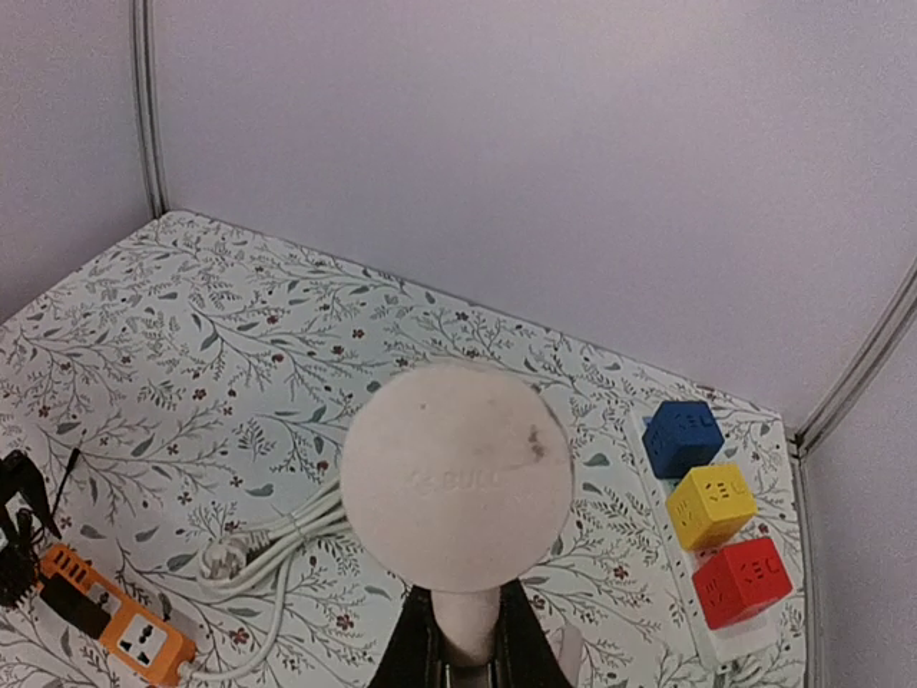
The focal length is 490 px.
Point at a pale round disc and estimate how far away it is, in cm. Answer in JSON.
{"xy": [456, 466], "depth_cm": 7.0}
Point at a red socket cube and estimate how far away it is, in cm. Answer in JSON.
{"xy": [742, 579], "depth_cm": 32.0}
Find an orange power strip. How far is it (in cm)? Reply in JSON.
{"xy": [138, 637], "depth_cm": 26.6}
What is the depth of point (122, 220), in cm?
74.2
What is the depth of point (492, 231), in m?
0.626
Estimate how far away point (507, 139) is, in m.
0.547
